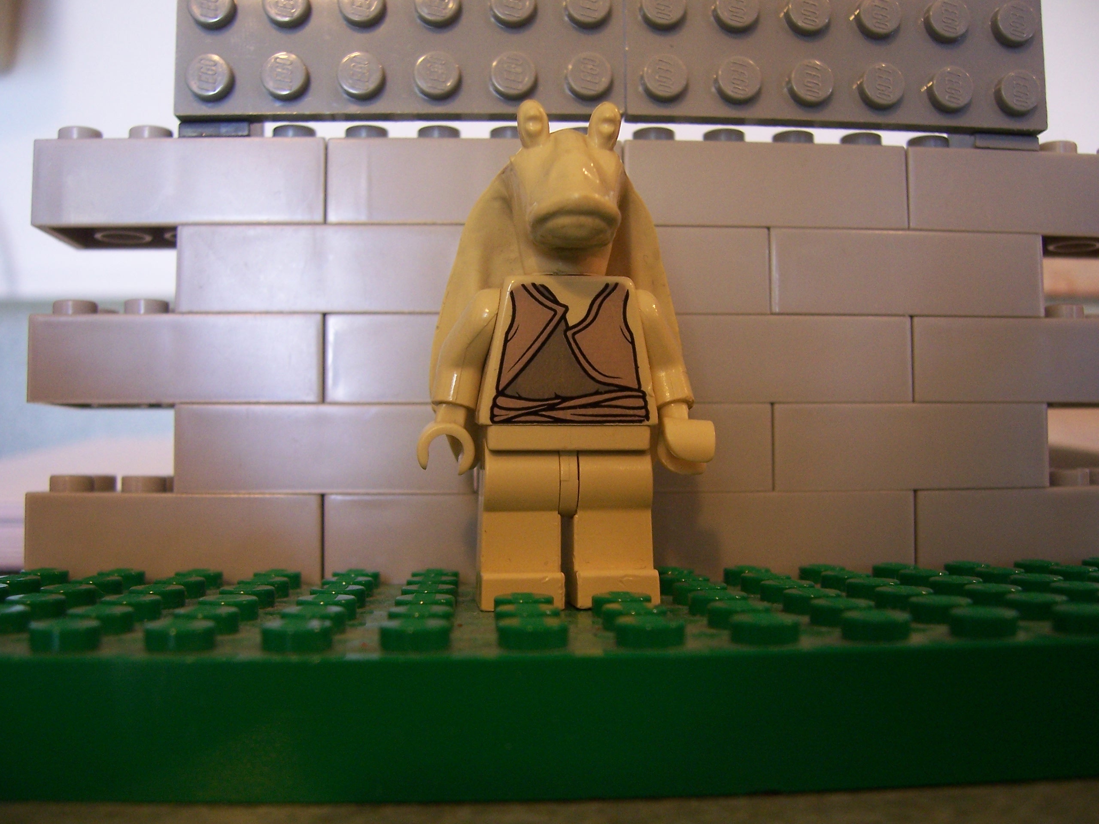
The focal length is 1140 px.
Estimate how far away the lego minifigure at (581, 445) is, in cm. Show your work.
Edge pixels: (533, 98), (533, 593)
Actual span ≈ 4.5 cm
Span in the image = 593 - 98 = 495 px
Depth = focal length · actual span / span in the image = 1140 · 4.5 / 495 = 10.4 cm
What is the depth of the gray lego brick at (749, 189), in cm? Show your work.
Edge pixels: (630, 178), (906, 182)
Actual span ≈ 3.2 cm
Span in the image = √((906 - 630)² + (182 - 178)²) = 276 px
Depth = focal length · actual span / span in the image = 1140 · 3.2 / 276 = 13.2 cm
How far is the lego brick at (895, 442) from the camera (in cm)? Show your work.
Edge pixels: (774, 447), (1047, 447)
Actual span ≈ 3.2 cm
Span in the image = 1047 - 774 = 273 px
Depth = focal length · actual span / span in the image = 1140 · 3.2 / 273 = 13.4 cm
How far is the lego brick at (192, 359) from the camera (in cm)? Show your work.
Edge pixels: (27, 359), (320, 359)
Actual span ≈ 3.3 cm
Span in the image = 320 - 27 = 293 px
Depth = focal length · actual span / span in the image = 1140 · 3.3 / 293 = 12.8 cm
